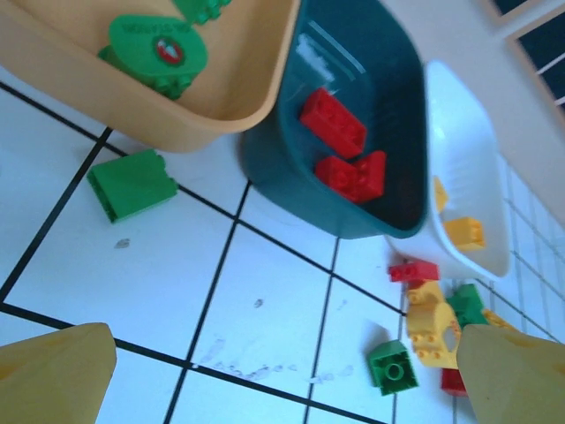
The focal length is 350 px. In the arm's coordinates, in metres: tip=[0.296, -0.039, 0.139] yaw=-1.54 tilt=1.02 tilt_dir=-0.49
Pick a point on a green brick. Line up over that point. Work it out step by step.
Green brick: at (132, 183)
Spot straight below the gripper: (132, 344)
Gap right in the picture ≈ -0.018 m
Gap up in the picture ≈ 0.085 m
Picture right, in the arm's axes = (cos(yaw), sin(yaw)) = (cos(-1.54), sin(-1.54)) = (0.031, -1.000)
Picture up, in the arm's axes = (-sin(yaw), cos(yaw)) = (1.000, 0.031)
Move = gap right × picture right + gap up × picture up = -0.018 × (0.031, -1.000) + 0.085 × (1.000, 0.031) = (0.084, 0.021) m
Target = tip + move = (0.296, -0.039) + (0.084, 0.021) = (0.380, -0.018) m
Distance to move = √(0.084² + 0.021²) = 0.087 m
Lined up to begin with (within 0.02 m)? 0.087 ≥ 0.02, so no
